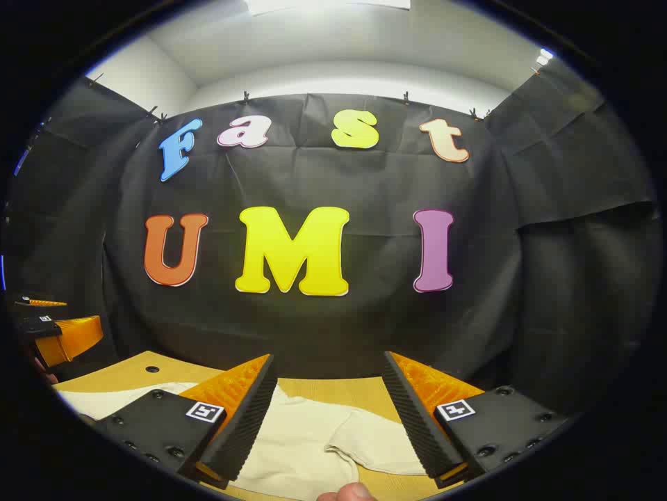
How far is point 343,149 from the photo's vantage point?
0.752 metres

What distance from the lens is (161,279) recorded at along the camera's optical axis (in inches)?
24.66

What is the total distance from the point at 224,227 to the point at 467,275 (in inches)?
33.20

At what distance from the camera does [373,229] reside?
688 millimetres

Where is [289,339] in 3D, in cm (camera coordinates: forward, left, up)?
(63.5, 13.7, -31.2)

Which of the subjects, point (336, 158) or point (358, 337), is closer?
point (358, 337)

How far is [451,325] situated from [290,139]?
974mm

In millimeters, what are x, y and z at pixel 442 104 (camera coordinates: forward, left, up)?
(842, -585, 891)

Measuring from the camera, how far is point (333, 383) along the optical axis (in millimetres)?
600

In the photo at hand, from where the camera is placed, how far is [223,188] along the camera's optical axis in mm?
673

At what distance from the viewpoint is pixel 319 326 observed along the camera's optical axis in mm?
641

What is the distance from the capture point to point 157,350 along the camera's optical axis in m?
0.591

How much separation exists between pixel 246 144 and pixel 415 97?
89.1 cm

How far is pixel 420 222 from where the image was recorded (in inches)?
27.47

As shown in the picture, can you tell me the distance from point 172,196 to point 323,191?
57.1 centimetres

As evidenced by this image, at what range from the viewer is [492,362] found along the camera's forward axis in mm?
591

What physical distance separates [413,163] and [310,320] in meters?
0.727

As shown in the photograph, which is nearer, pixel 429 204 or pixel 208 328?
pixel 208 328

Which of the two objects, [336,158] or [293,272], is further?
[336,158]

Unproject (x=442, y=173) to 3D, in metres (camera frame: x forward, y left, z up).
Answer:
(0.744, -0.420, 0.339)

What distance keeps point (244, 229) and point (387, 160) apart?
578 mm
